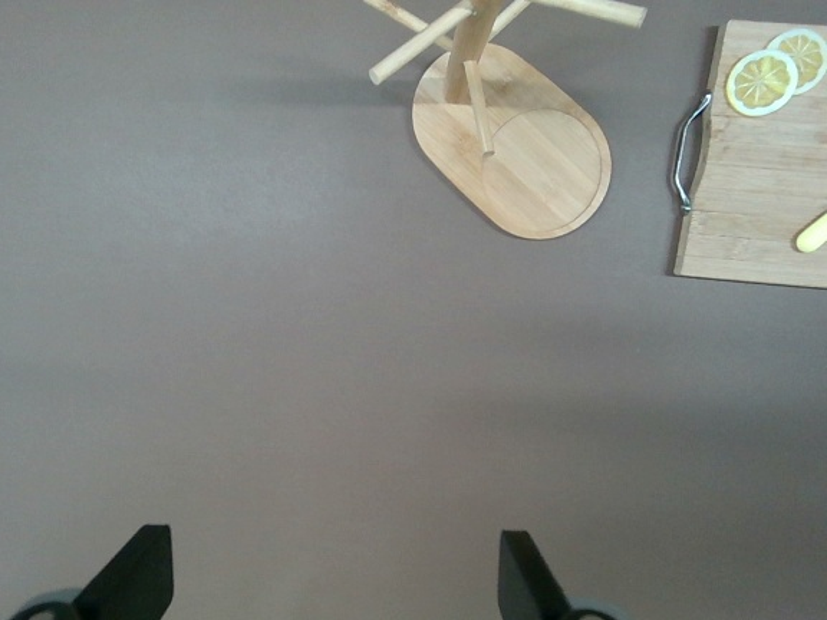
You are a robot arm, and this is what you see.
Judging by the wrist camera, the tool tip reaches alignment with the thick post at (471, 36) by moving up.
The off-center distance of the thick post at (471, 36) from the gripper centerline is 79 mm right.
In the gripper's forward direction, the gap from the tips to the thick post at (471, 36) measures 245 mm.
